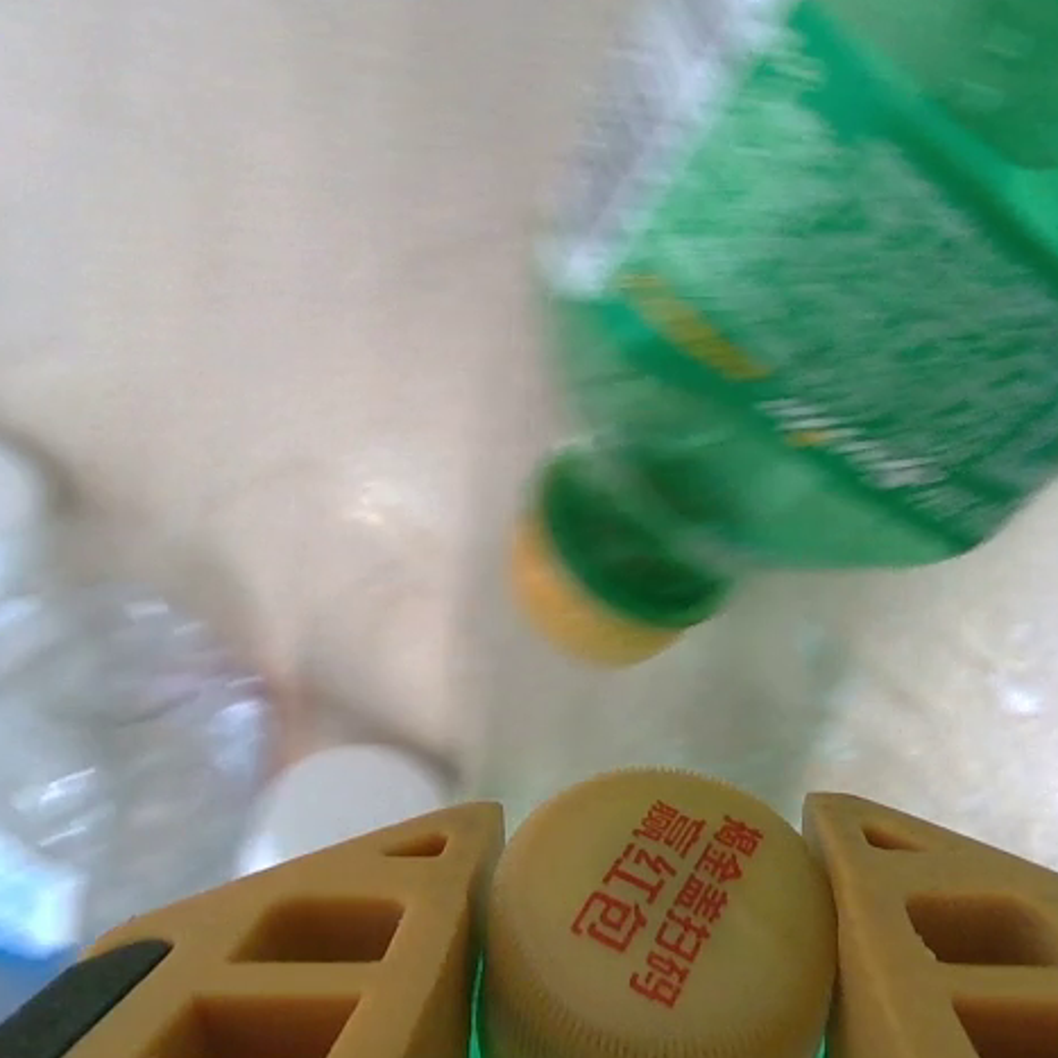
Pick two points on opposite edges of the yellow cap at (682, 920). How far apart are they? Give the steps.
Real size ≈ 2.9 cm
Edge pixels: (488, 920), (834, 920)
Size in pixels = 834 − 488 = 346 px
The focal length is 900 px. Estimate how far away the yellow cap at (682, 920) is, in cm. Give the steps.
Distance from the camera = focal length × real size ÷ size in pixels = 900 × 2.9 ÷ 346 = 7.5 cm
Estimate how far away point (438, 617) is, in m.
0.179
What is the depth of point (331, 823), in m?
0.174
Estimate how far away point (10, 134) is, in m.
0.168
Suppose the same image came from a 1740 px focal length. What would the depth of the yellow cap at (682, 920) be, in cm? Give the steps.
Distance from the camera = focal length × real size ÷ size in pixels = 1740 × 2.9 ÷ 346 = 14.6 cm
